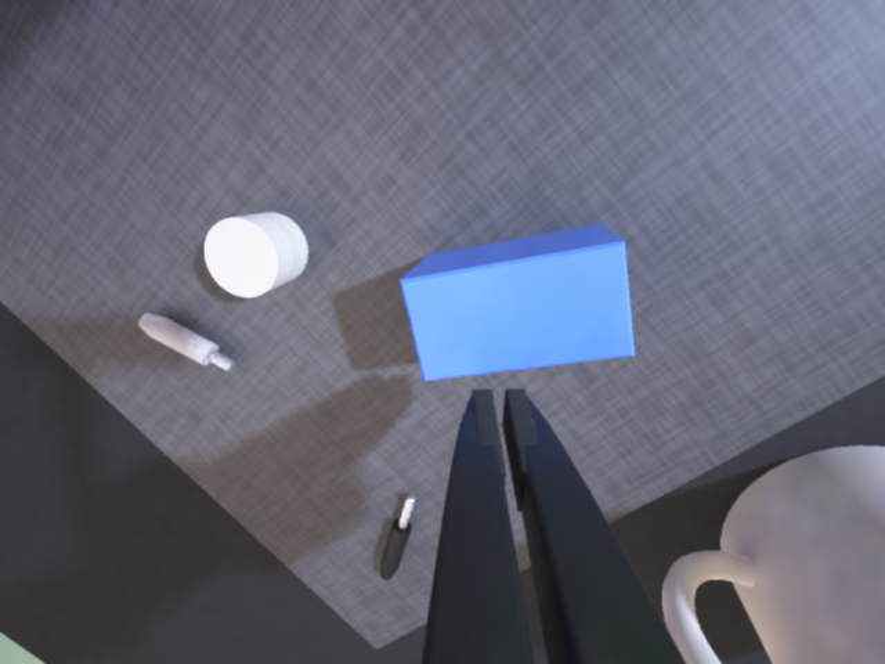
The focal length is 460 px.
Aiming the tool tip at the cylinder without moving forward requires 8.3 cm to the left and 3.1 cm up.
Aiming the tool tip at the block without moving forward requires 0.6 cm to the right and 2.9 cm up.
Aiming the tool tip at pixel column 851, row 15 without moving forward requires 10.3 cm to the right and 10.1 cm up.
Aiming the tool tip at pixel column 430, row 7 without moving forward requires 2.0 cm to the left and 10.5 cm up.
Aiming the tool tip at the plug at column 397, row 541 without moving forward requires 3.7 cm to the left and 10.5 cm down.
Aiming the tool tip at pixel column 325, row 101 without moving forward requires 5.8 cm to the left and 7.8 cm up.
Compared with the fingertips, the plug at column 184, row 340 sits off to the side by 12.8 cm to the left.
